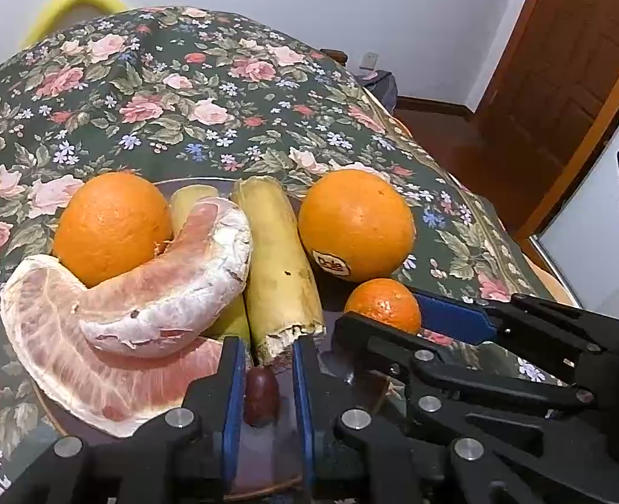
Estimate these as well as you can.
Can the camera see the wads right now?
no
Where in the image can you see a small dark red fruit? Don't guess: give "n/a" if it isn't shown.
[261, 396]
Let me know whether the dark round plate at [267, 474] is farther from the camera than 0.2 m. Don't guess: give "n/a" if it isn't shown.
no
